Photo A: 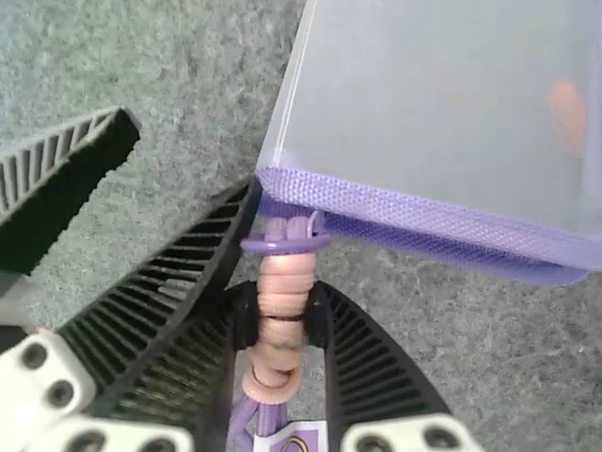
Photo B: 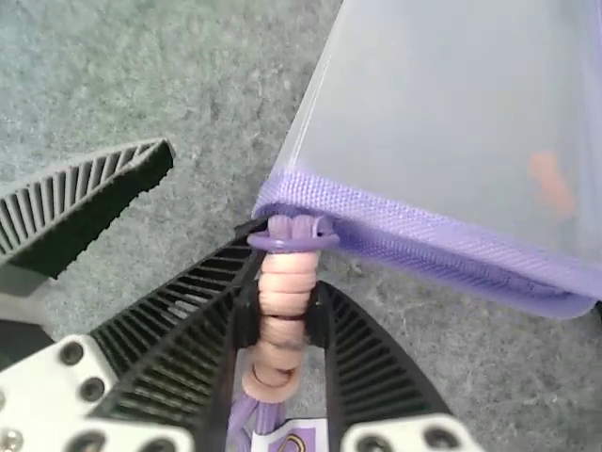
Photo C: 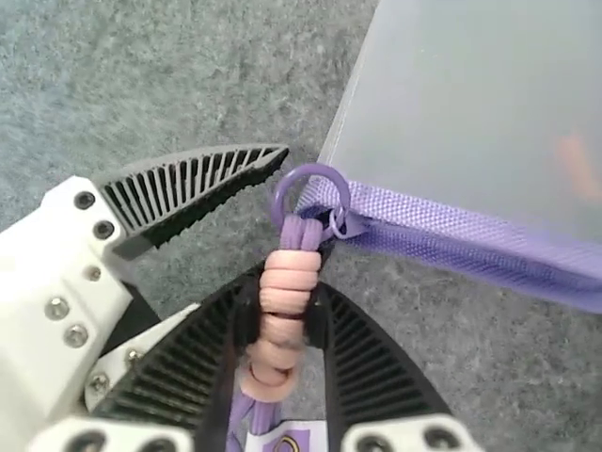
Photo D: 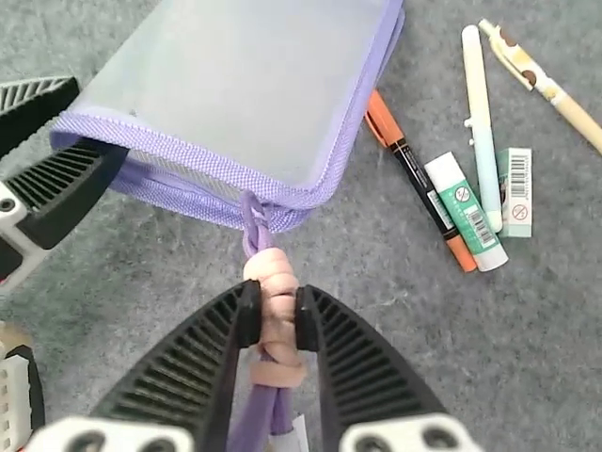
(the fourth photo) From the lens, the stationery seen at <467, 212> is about 27.8 centimetres away.
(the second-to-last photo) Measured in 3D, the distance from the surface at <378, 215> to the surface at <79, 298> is 9.0 centimetres.
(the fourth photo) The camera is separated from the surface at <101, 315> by 28.2 centimetres.
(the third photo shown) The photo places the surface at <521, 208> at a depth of 24.9 centimetres.
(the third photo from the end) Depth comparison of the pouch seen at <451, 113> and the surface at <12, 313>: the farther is the pouch seen at <451, 113>.
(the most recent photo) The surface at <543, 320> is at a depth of 29.3 centimetres.
